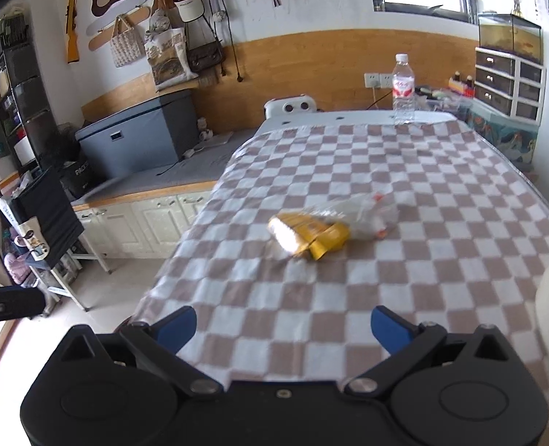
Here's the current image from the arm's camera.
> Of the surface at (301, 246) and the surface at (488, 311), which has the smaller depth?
The surface at (488, 311)
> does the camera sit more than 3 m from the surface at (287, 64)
No
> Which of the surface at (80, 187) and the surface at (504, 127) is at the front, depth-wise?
The surface at (504, 127)
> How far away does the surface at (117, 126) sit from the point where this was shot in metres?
About 1.28 m
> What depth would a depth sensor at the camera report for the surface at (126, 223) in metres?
About 1.45 m
